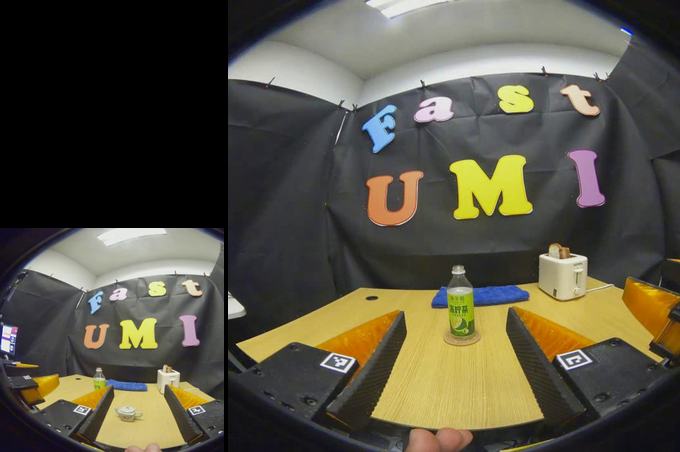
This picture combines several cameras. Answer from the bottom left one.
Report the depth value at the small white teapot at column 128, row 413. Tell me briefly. Roughly 264mm.
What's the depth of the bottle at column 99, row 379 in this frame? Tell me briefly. Its depth is about 474mm.
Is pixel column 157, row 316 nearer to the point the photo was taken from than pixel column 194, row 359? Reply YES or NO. NO
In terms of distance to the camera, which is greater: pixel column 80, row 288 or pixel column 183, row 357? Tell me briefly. Pixel column 80, row 288 is further.
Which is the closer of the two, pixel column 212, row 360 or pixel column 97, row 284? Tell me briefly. Pixel column 212, row 360, it seems.
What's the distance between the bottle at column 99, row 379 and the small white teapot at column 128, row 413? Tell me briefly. Roughly 246mm.
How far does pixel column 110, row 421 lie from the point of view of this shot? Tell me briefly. 277mm from the camera.
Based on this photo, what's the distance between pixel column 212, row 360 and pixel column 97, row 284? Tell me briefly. 2695mm
